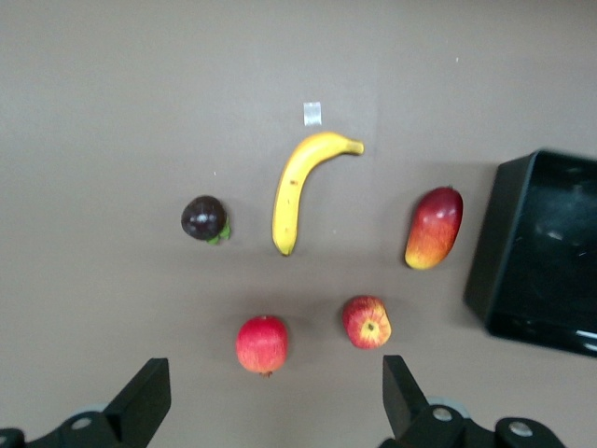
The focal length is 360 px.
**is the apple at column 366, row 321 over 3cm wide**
Yes.

